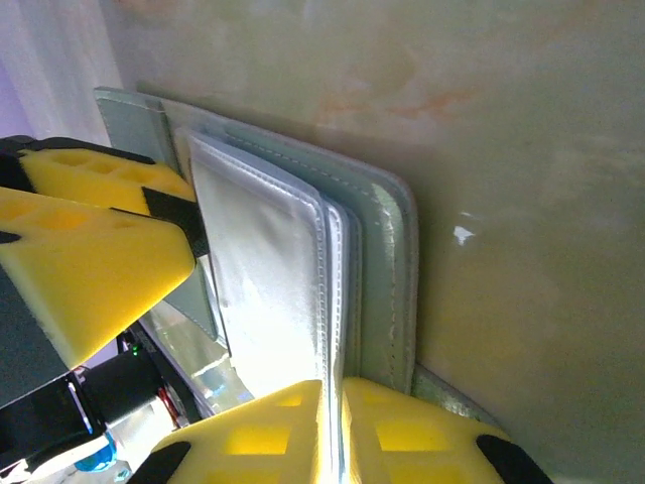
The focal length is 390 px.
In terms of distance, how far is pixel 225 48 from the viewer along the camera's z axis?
0.090 metres

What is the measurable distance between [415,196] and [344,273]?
2.0 centimetres

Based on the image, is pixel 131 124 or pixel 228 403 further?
pixel 228 403

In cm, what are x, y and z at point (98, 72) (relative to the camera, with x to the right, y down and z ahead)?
(-10.4, -7.8, 17.7)

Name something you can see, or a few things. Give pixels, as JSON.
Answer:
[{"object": "clear sleeve", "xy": [264, 266]}]

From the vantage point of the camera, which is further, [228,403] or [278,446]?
[228,403]

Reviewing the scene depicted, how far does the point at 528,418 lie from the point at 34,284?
0.329 ft

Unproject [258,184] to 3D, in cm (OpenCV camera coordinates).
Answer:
(-1.4, -1.3, 8.5)

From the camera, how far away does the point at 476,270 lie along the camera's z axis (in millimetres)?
60

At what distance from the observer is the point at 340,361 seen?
87 mm

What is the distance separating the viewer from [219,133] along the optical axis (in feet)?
0.332

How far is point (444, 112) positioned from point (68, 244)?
3.26 inches

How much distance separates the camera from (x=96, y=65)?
0.176m

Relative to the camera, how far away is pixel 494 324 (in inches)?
2.42

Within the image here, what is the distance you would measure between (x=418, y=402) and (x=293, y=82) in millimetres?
66

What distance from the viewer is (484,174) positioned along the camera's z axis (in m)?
0.053

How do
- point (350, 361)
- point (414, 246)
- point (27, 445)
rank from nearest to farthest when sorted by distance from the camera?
1. point (414, 246)
2. point (350, 361)
3. point (27, 445)

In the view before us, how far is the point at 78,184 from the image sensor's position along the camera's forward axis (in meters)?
0.119
